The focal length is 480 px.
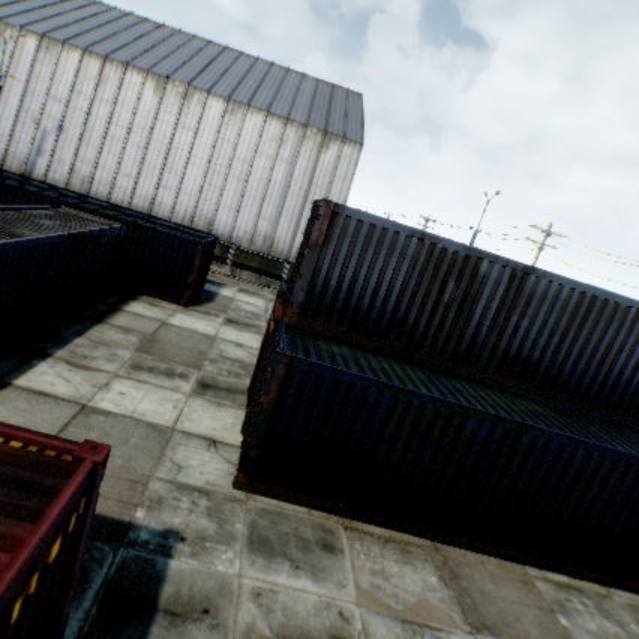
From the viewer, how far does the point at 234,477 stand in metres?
9.61

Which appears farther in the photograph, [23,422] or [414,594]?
[23,422]

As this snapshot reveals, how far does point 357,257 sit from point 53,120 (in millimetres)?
30213

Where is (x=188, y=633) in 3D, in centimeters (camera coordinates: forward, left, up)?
(617, 173, -410)

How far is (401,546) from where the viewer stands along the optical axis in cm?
962

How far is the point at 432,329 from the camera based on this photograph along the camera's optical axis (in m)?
11.8

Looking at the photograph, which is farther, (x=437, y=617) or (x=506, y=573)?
(x=506, y=573)

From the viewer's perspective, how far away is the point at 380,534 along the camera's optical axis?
9766 millimetres

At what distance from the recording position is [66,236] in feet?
43.3

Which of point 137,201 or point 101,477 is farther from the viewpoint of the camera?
point 137,201

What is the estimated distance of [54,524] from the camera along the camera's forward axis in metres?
3.32

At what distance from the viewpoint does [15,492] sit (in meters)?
3.54

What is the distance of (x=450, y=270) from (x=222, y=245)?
24.4 m

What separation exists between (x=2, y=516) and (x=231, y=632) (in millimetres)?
4355

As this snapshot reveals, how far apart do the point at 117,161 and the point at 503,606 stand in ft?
109

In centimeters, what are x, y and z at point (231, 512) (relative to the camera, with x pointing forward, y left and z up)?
(882, 165, -357)

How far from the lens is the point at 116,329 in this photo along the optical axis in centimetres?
1580

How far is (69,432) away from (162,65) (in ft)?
108

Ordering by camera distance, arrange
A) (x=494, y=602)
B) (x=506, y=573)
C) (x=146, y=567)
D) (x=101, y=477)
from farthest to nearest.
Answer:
(x=506, y=573), (x=494, y=602), (x=146, y=567), (x=101, y=477)

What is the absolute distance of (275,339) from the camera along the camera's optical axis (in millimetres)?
10456

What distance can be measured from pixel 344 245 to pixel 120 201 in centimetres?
2626

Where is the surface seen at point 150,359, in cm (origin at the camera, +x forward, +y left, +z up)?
(1435, 519, -120)

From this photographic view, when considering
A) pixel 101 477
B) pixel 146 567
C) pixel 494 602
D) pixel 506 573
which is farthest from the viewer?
pixel 506 573
